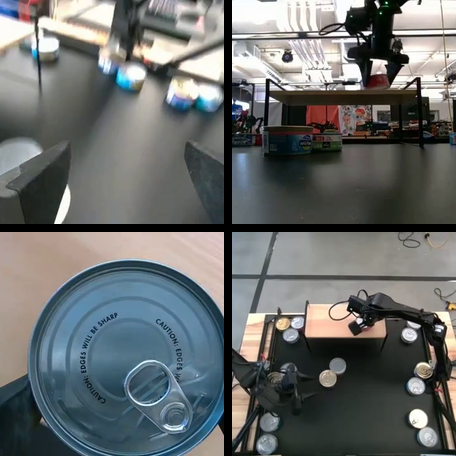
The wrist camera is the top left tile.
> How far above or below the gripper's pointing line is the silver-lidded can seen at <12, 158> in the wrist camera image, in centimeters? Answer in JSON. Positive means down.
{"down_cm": 12.2}
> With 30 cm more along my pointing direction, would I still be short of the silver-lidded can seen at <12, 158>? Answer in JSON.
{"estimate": false}
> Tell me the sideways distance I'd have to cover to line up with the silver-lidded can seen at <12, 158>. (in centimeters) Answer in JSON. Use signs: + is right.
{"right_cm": -16.9}
